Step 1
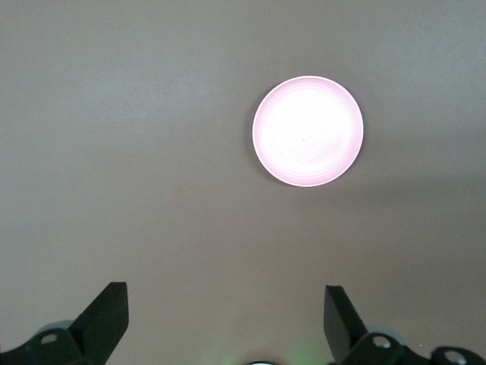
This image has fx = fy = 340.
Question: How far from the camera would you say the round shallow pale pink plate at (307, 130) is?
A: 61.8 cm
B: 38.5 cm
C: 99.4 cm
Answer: A

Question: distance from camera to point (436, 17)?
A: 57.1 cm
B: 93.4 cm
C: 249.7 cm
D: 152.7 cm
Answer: A

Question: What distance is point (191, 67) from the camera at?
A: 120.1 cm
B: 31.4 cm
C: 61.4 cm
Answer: C

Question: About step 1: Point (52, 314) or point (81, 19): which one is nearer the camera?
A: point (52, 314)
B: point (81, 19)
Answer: B

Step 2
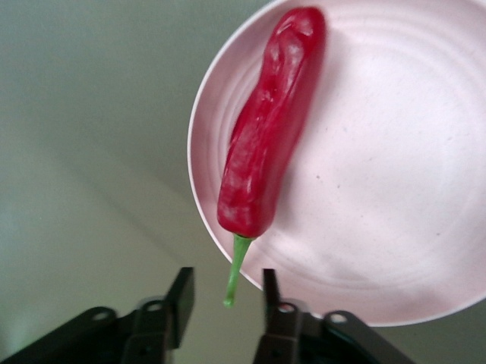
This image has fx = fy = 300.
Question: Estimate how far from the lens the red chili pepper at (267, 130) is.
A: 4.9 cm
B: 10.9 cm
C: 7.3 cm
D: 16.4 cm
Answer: D

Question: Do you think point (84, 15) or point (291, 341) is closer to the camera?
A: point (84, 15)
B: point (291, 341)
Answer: B

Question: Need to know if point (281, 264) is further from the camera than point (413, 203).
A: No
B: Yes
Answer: B

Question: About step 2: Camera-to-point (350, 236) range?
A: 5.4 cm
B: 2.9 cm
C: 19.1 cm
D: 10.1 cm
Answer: C

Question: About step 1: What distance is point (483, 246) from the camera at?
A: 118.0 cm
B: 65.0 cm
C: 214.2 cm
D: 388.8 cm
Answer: B

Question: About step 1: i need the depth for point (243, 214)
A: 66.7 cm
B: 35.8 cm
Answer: A

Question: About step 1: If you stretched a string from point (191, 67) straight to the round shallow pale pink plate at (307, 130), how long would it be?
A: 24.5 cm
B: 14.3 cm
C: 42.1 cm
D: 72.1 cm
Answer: A

